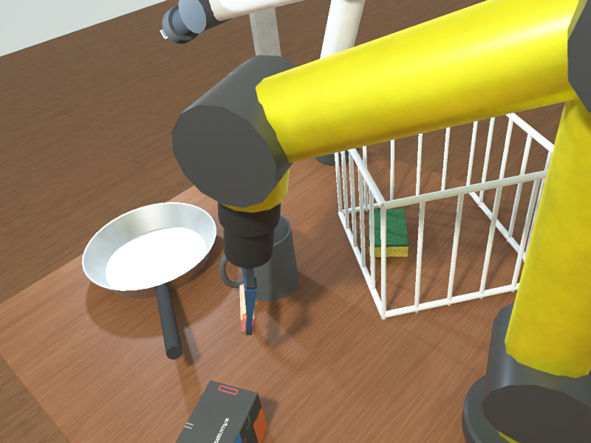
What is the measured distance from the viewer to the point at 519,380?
462 mm

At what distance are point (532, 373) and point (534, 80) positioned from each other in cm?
28.4

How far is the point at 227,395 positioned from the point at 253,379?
11.0cm

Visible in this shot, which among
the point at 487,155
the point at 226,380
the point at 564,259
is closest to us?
the point at 564,259

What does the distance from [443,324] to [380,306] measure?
0.094 metres

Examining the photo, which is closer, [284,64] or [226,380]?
[284,64]

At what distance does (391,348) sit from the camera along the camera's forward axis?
27.79 inches

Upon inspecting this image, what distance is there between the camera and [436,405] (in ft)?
2.068

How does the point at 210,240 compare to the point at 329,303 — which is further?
the point at 210,240

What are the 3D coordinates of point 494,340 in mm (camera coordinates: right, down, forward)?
(215, 129, 534)

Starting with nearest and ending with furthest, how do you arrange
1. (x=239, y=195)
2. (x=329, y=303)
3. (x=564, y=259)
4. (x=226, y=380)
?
(x=564, y=259)
(x=239, y=195)
(x=226, y=380)
(x=329, y=303)

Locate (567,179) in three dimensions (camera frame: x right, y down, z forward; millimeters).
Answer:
(193, -30, 352)

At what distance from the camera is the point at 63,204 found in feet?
7.465

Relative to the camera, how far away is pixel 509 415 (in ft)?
1.609

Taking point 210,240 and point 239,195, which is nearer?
point 239,195

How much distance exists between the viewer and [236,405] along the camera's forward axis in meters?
0.572

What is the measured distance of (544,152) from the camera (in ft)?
7.143

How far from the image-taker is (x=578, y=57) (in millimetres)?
277

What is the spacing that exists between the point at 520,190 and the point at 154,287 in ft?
1.987

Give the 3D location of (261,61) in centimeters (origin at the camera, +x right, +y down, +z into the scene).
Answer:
(-3.2, -15.0, 46.5)

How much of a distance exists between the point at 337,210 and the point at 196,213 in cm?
27.6

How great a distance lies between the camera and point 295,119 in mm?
397

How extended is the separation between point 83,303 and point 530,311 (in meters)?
0.706
